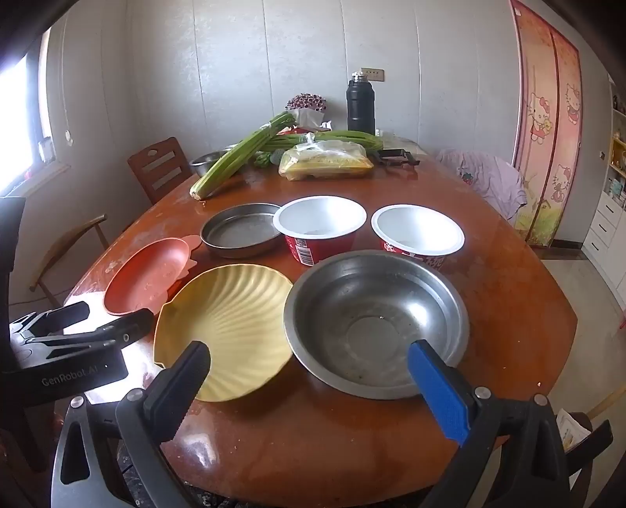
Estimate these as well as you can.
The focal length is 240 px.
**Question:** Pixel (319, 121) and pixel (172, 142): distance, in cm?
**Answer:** approx 94.7cm

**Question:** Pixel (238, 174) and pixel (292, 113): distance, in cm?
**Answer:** approx 28.2cm

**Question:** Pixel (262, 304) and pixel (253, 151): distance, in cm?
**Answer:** approx 49.9cm

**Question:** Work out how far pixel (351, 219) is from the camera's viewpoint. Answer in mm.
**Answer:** Close to 297mm.

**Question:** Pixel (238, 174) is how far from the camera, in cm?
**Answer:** About 62.7cm from the camera.

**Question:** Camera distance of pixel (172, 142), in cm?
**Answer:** Roughly 109.4cm.

